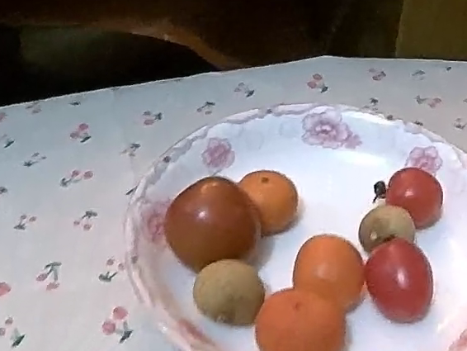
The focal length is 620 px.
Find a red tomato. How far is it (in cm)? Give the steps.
Location: (399, 277)
Endpoints: (379, 245), (422, 316)
Span in pixels = √((422 − 379)² + (316 − 245)²) = 83 px
Physical span ≈ 3.5 cm
Depth = focal length × physical span ÷ span in pixels = 620 × 3.5 ÷ 83 = 26.1 cm
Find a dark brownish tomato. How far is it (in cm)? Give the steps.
Location: (211, 221)
Endpoints: (165, 235), (256, 209)
Span in pixels = √((256 − 165)² + (235 − 209)²) = 95 px
Physical span ≈ 4.0 cm
Depth = focal length × physical span ÷ span in pixels = 620 × 4.0 ÷ 95 = 26.1 cm
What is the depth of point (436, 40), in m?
0.425
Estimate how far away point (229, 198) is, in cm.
25.8
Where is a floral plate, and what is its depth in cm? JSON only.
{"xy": [335, 154], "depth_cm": 32.2}
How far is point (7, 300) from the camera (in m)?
0.271
